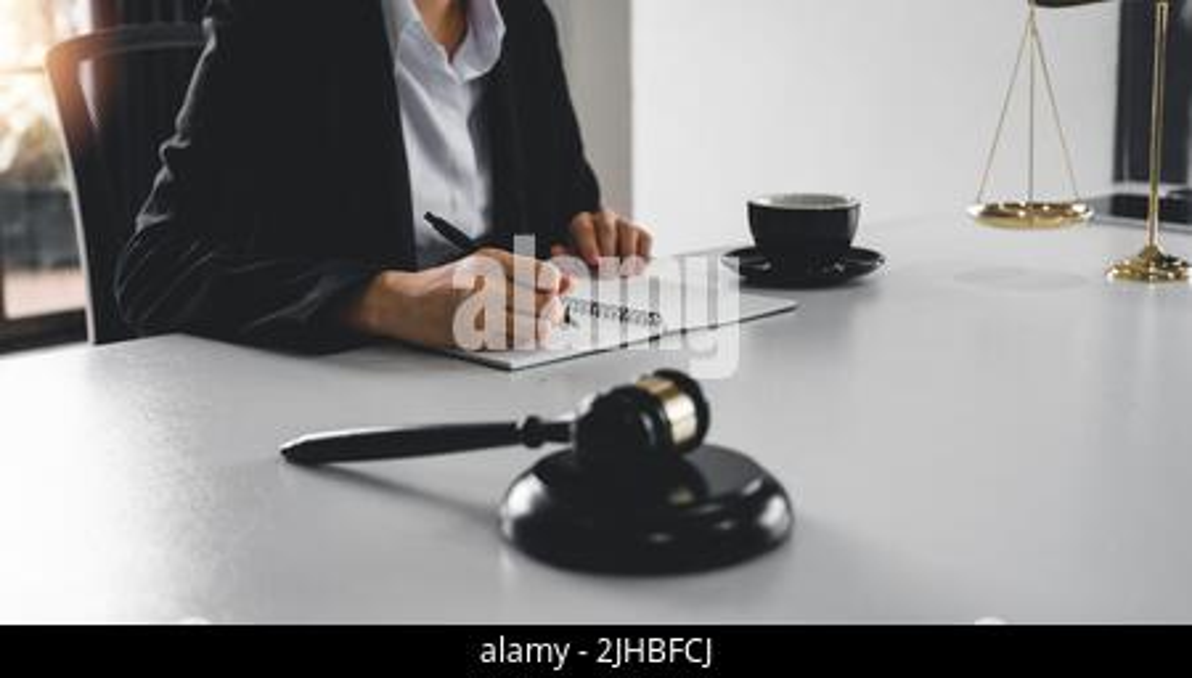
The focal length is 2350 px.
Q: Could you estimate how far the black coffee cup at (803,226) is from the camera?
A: 1.79 m
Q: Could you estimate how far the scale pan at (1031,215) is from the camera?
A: 1.88 m
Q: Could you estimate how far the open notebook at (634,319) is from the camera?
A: 1.64 m
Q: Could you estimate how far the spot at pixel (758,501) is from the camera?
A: 1.21 m
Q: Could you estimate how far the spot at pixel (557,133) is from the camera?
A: 2.05 m
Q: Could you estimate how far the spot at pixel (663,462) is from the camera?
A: 1.21 m
